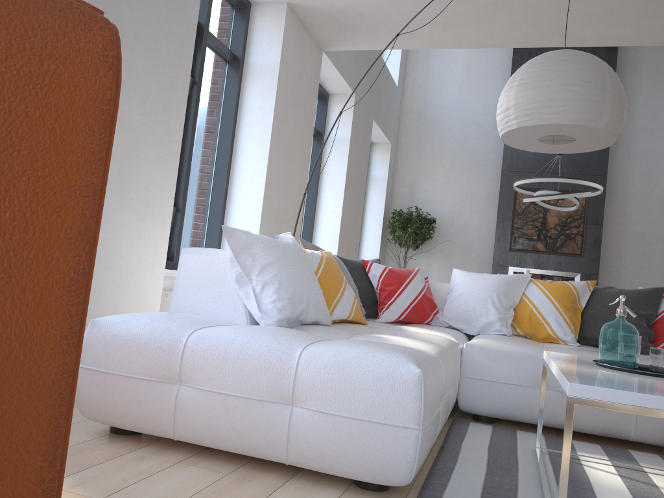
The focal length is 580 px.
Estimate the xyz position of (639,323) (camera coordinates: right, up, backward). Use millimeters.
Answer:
(1759, -428, -3288)

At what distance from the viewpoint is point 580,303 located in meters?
3.49

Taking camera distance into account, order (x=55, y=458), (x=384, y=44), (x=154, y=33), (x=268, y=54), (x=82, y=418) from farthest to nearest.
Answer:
(x=384, y=44)
(x=268, y=54)
(x=154, y=33)
(x=82, y=418)
(x=55, y=458)

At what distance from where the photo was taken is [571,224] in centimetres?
852

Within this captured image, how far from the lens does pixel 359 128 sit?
24.5 ft

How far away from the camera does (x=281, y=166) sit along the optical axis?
5.16 m

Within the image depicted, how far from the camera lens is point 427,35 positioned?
17.4 feet

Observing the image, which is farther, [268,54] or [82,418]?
[268,54]

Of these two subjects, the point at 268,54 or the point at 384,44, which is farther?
the point at 384,44

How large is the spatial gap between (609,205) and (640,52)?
2.40 meters

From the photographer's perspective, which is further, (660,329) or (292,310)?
(660,329)

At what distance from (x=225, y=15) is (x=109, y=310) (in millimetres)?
2950

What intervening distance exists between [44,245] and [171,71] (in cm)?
338

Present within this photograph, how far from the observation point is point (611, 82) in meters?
2.60

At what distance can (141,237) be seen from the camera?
3.32 m

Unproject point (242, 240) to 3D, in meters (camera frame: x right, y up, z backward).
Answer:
(-0.38, 0.03, -2.43)

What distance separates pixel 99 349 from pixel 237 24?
3.78m

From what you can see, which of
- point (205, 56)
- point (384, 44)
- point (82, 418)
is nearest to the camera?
point (82, 418)

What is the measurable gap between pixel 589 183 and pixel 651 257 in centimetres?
288

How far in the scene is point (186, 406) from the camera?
192 centimetres

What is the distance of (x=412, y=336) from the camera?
106 inches

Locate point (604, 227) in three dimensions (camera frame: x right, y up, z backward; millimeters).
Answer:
(4117, 319, -8703)

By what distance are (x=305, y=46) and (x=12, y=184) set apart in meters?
5.44
